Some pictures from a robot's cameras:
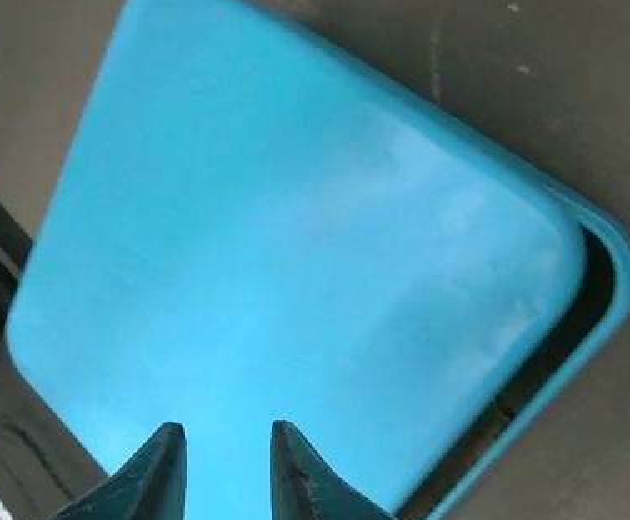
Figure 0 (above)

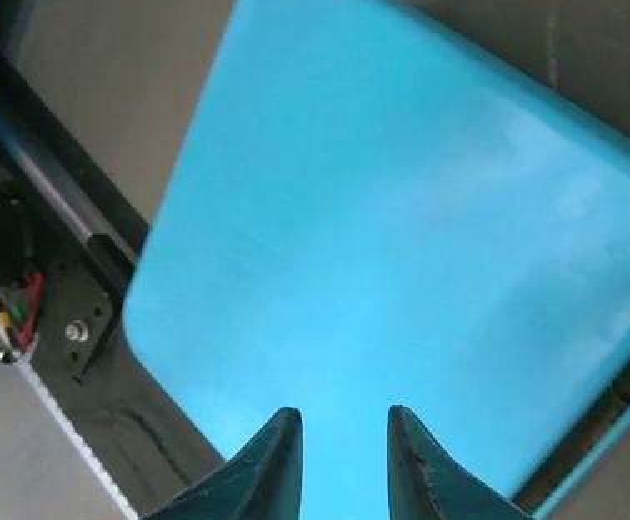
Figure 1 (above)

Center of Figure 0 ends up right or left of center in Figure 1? Right
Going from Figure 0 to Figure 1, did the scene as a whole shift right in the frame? Yes
